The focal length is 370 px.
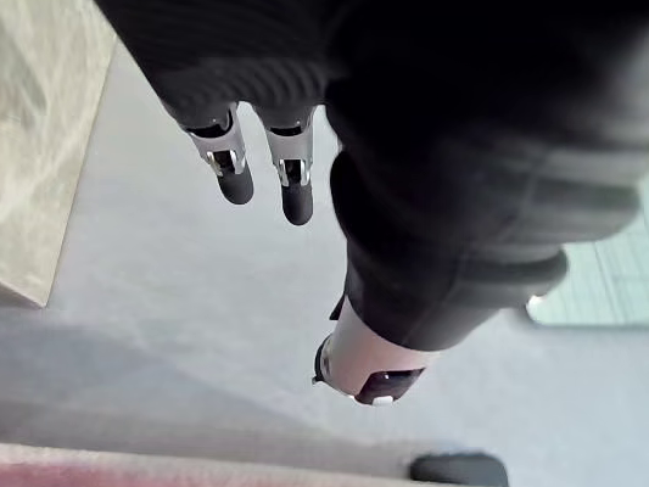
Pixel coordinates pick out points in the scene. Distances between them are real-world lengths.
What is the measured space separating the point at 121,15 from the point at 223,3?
2.3 centimetres

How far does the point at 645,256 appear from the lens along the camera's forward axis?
0.28 m

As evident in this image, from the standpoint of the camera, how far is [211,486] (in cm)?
17.0

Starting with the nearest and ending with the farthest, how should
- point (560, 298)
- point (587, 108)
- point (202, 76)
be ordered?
point (587, 108), point (202, 76), point (560, 298)

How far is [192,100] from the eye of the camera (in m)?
0.10

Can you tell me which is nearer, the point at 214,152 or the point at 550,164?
the point at 550,164

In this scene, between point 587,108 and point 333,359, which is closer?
point 587,108

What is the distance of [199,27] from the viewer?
7.3cm

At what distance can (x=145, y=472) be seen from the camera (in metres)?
0.17

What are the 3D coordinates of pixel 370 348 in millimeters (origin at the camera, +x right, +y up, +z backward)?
(13, -29, -98)

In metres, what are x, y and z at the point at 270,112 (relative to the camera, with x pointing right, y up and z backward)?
(-0.014, 0.035, -0.101)

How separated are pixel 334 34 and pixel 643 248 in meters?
0.34

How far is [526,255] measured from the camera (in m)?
0.06

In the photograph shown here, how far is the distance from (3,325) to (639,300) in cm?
39.7

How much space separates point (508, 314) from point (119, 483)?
9.23 inches

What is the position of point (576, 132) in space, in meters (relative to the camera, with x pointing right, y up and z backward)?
(0.032, 0.014, -0.046)

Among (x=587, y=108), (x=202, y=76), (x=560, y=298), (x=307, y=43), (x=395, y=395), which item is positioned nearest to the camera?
(x=587, y=108)

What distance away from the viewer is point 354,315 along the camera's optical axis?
9.7 cm

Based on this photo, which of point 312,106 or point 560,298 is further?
point 560,298

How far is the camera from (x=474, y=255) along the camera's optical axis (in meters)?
0.06

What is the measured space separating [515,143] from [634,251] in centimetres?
31.7

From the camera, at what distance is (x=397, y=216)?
0.07m

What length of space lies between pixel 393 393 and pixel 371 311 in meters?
0.04
